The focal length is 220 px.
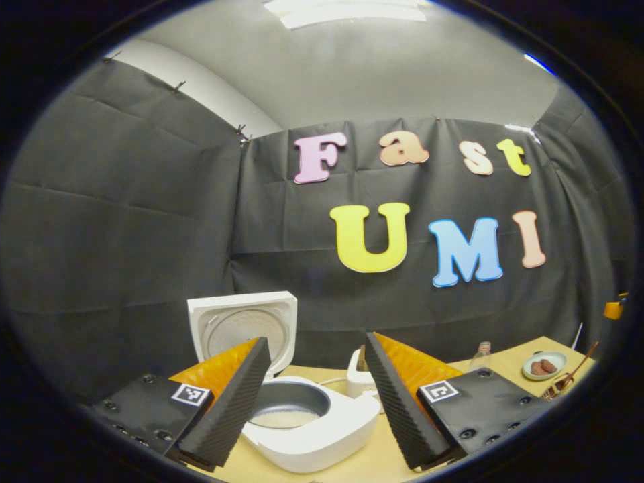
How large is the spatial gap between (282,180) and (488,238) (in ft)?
3.625

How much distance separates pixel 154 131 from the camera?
61.0 cm

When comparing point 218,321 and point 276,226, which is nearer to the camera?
point 218,321

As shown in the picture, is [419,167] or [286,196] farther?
[286,196]

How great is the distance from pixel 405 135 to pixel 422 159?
20.9 centimetres

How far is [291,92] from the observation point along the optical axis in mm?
2058

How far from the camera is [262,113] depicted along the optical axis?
95.18 inches

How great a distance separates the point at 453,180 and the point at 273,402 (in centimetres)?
122.7

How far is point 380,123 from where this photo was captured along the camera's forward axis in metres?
1.044

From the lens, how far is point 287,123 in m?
2.708

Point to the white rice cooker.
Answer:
[318, 429]

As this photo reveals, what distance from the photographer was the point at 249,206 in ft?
3.703

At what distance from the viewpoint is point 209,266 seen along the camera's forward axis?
92.7 centimetres

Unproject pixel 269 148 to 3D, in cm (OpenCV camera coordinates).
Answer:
(-32.6, -66.7, 120.5)

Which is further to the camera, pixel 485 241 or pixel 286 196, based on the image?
pixel 286 196

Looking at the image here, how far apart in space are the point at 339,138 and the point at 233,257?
957 mm

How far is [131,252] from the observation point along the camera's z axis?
0.551 metres

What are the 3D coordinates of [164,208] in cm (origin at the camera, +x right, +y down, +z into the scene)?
(-65.9, -15.9, 71.0)
